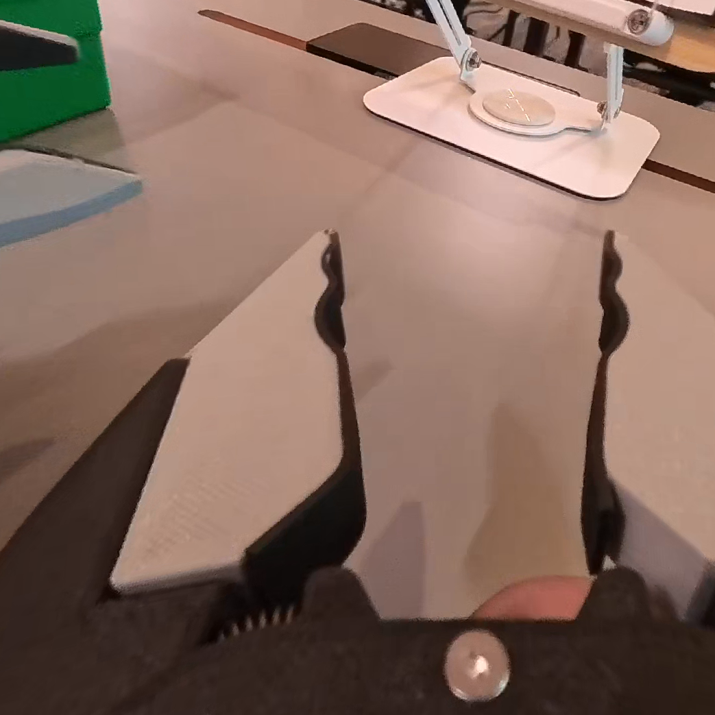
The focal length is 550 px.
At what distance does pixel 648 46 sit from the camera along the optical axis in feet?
0.856

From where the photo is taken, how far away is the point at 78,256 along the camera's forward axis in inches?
11.98

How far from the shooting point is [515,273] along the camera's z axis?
30.1 cm

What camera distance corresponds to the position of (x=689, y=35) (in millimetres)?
244

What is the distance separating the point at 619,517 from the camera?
0.068 m

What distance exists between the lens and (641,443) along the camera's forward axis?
0.235ft

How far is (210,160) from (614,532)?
1.175ft

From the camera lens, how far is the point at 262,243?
0.315 m

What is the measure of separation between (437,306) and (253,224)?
0.118 meters

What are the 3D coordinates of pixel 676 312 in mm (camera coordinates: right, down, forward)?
(59, -8, 92)

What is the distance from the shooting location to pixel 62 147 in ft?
1.224

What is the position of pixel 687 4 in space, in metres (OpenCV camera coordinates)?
(0.168, -0.183, 0.235)

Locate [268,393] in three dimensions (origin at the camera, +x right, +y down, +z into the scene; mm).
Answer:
(-12, 4, 90)

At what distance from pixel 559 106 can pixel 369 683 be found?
49.6 centimetres

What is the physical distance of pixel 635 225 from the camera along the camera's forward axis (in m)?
0.335
